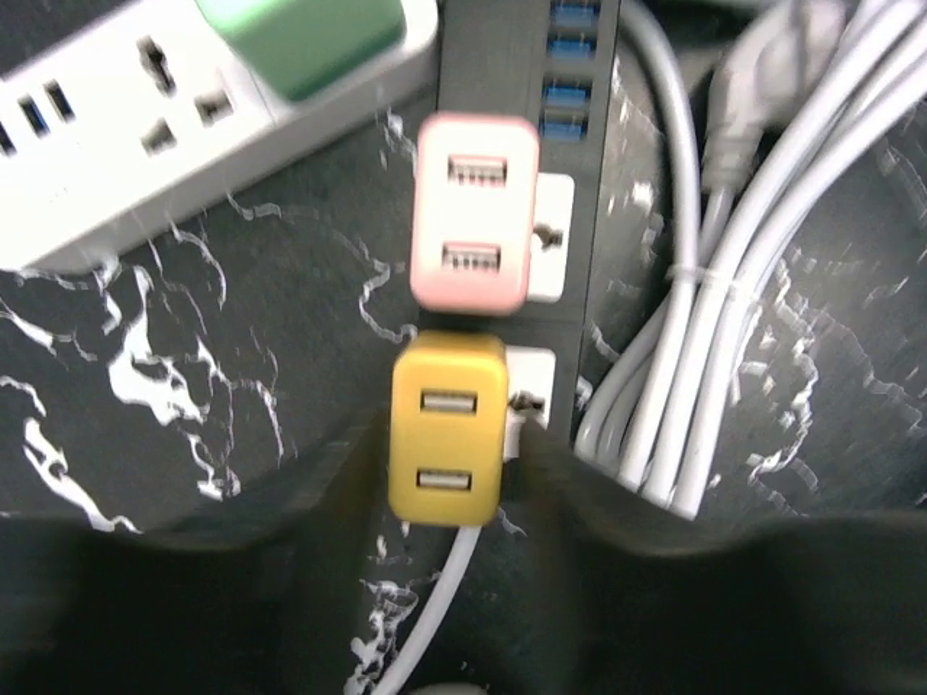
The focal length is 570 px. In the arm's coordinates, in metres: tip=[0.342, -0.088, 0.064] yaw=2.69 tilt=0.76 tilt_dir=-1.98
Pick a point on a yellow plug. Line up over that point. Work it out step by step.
Yellow plug: at (448, 446)
Going straight down, the gripper lands at: (446, 423)
Offset right in the picture ≈ 0.002 m
Offset up in the picture ≈ 0.001 m
Picture right, in the arm's axes = (cos(yaw), sin(yaw)) = (cos(2.69), sin(2.69)) = (-0.900, 0.436)
Picture up, in the arm's axes = (-sin(yaw), cos(yaw)) = (-0.436, -0.900)
Move = offset right * picture right + offset up * picture up = 0.002 * (-0.900, 0.436) + 0.001 * (-0.436, -0.900) = (-0.002, 0.000) m
Target = tip + move = (0.342, -0.088) + (-0.002, 0.000) = (0.340, -0.088) m
Distance to move = sqrt((-0.002)^2 + 0.000^2) = 0.002 m
Already lined up (within 0.02 m)? 0.002 < 0.02, so yes
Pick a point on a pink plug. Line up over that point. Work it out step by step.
Pink plug: at (474, 216)
Going straight down, the gripper lands at: (446, 423)
Offset right in the picture ≈ 0.008 m
Offset up in the picture ≈ 0.050 m
Picture right, in the arm's axes = (cos(yaw), sin(yaw)) = (cos(2.69), sin(2.69)) = (-0.900, 0.436)
Picture up, in the arm's axes = (-sin(yaw), cos(yaw)) = (-0.436, -0.900)
Move = offset right * picture right + offset up * picture up = 0.008 * (-0.900, 0.436) + 0.050 * (-0.436, -0.900) = (-0.029, -0.042) m
Target = tip + move = (0.342, -0.088) + (-0.029, -0.042) = (0.313, -0.130) m
Distance to move = sqrt((-0.029)^2 + (-0.042)^2) = 0.051 m
Already lined up (within 0.02 m)? 0.051 >= 0.02, so no
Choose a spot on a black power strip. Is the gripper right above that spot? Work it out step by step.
Black power strip: at (493, 58)
Going straight down, the gripper lands at: (446, 423)
Offset right in the picture ≈ 0.012 m
Offset up in the picture ≈ 0.099 m
Picture right, in the arm's axes = (cos(yaw), sin(yaw)) = (cos(2.69), sin(2.69)) = (-0.900, 0.436)
Picture up, in the arm's axes = (-sin(yaw), cos(yaw)) = (-0.436, -0.900)
Move = offset right * picture right + offset up * picture up = 0.012 * (-0.900, 0.436) + 0.099 * (-0.436, -0.900) = (-0.054, -0.084) m
Target = tip + move = (0.342, -0.088) + (-0.054, -0.084) = (0.288, -0.172) m
Distance to move = sqrt((-0.054)^2 + (-0.084)^2) = 0.100 m
Lined up (within 0.02 m)? 0.100 >= 0.02, so no
